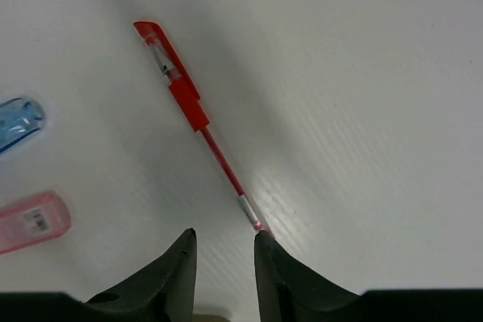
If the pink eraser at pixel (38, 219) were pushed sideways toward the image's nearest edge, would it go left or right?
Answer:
left
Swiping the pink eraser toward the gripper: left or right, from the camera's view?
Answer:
right
